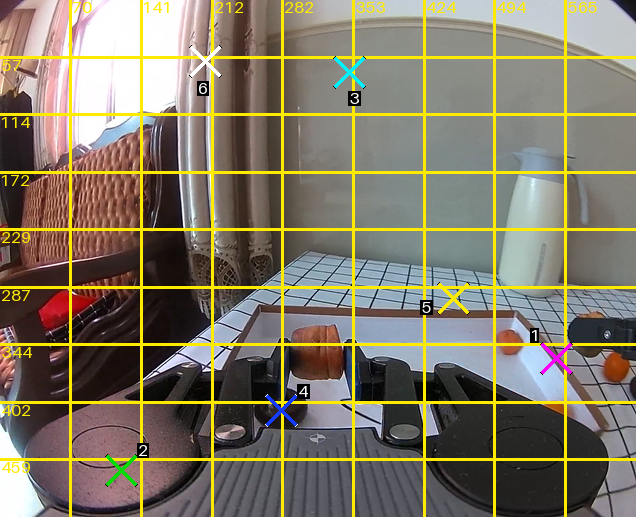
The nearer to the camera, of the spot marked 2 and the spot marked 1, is the spot marked 2.
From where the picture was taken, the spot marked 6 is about 0.49 m away.
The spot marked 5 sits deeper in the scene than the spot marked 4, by 0.24 m.
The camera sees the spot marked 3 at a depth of 0.54 m.
